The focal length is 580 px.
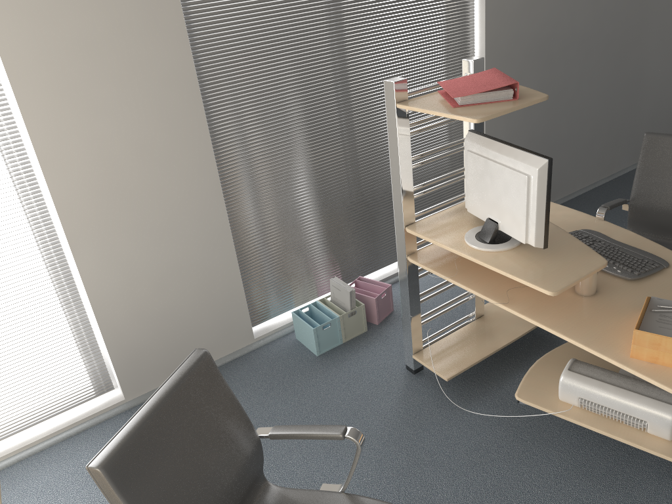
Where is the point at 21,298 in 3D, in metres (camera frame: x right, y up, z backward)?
(-1.50, -0.22, -2.77)

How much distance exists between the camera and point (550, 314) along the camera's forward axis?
2263 millimetres

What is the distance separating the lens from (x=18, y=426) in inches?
117

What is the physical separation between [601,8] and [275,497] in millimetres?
4236

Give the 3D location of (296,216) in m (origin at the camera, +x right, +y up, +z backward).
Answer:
(-0.24, 0.22, -3.51)

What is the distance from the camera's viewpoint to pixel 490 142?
7.99 feet

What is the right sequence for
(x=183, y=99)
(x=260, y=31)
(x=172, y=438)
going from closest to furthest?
(x=172, y=438) < (x=183, y=99) < (x=260, y=31)

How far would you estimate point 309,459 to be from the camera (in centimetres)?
271

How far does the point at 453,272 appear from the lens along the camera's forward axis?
2636mm

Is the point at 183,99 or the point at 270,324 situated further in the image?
the point at 270,324

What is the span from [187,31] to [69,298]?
144 cm

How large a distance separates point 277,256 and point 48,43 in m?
1.65

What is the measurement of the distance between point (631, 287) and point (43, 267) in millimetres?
2630

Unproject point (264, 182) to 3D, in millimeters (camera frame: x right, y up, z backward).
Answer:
(-406, 398, -3317)

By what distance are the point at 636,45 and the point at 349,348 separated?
3.57 m

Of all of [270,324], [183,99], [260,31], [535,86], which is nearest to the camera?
[183,99]

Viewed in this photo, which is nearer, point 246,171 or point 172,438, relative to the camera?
point 172,438

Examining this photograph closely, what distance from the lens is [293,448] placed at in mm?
2783

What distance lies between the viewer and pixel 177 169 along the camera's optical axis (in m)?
2.93

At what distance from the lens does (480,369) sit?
123 inches

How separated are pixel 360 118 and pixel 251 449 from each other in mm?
2271

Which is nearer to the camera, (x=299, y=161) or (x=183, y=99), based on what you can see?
(x=183, y=99)

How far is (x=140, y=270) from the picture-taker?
9.80 ft
